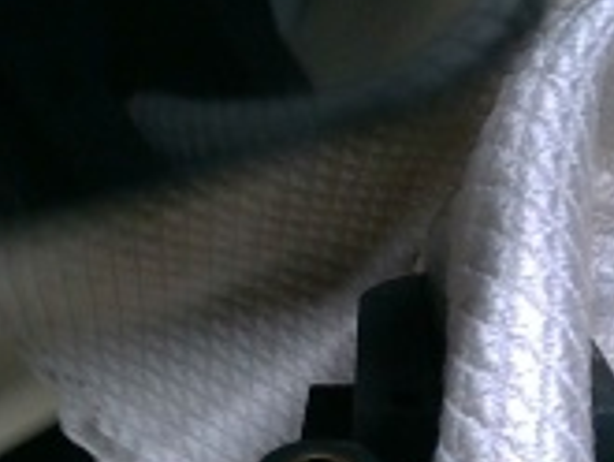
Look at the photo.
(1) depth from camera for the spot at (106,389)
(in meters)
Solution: 0.129m.
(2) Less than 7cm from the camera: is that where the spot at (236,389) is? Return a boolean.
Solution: False
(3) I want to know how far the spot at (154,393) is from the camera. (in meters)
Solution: 0.127m.
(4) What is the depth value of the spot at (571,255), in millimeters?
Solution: 82mm.
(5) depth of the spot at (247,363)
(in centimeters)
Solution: 12.8cm.
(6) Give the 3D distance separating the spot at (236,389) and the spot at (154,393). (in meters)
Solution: 0.013m.
